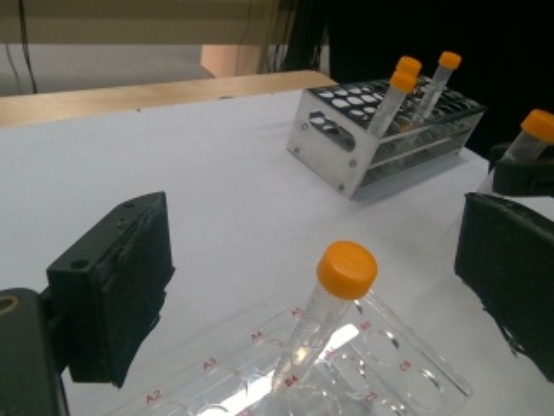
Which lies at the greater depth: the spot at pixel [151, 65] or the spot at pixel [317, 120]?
the spot at pixel [151, 65]
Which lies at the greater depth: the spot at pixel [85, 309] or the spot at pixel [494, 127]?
the spot at pixel [494, 127]
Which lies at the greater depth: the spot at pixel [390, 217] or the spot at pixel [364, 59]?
the spot at pixel [364, 59]
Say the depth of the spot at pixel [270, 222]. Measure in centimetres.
about 33.2 cm
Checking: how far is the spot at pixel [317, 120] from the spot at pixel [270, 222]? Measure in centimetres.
about 13.7 cm
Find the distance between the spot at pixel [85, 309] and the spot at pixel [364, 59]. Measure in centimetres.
about 149.7 cm
